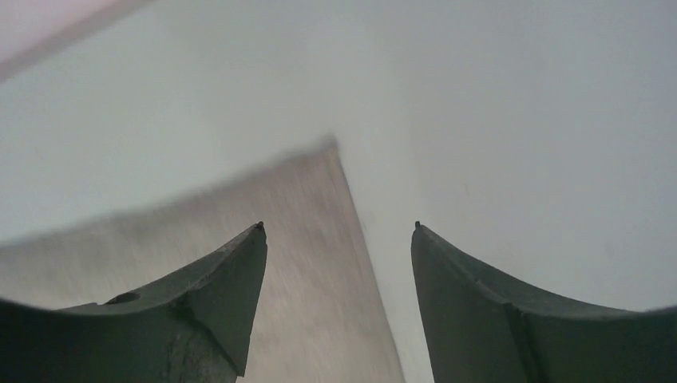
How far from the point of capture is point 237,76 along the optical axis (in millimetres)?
308

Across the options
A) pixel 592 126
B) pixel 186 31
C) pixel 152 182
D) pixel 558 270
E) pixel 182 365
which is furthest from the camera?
pixel 152 182

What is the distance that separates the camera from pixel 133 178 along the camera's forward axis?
0.349 m

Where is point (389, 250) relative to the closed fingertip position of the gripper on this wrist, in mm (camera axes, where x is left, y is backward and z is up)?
(-44, -154, -35)

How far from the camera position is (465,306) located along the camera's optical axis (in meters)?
0.084

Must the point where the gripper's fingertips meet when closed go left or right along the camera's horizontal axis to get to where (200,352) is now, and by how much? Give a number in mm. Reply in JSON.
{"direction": "left", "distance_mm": 31}

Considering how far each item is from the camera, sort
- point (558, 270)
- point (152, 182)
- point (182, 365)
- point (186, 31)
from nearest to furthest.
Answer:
point (182, 365) < point (558, 270) < point (186, 31) < point (152, 182)

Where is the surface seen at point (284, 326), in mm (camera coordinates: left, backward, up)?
(56, -339, -133)

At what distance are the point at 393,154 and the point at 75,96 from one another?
0.327 meters

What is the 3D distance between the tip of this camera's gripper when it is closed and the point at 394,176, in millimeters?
153

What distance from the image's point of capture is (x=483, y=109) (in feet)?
0.882

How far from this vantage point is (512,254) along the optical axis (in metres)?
0.281

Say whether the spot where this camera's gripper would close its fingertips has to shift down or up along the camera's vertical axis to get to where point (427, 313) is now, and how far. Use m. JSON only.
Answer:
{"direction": "down", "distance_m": 0.026}

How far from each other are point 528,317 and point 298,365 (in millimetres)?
333

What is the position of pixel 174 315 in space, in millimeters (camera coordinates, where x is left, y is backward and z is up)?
(32, -66, -24)

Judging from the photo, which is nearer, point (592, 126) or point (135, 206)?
point (592, 126)

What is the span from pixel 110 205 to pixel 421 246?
36.0cm

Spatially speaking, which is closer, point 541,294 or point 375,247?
point 541,294

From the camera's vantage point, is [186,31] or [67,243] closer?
[186,31]

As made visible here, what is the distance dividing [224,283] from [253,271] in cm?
3.2

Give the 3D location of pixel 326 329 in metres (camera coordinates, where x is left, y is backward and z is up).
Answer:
(0.015, -0.329, -0.133)

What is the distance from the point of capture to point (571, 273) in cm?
27.4

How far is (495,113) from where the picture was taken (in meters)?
0.268

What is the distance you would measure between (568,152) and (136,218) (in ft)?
1.324

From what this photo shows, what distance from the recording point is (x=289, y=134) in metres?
0.306

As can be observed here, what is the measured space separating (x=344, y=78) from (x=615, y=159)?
0.217 meters

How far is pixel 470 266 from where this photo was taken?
3.80 inches
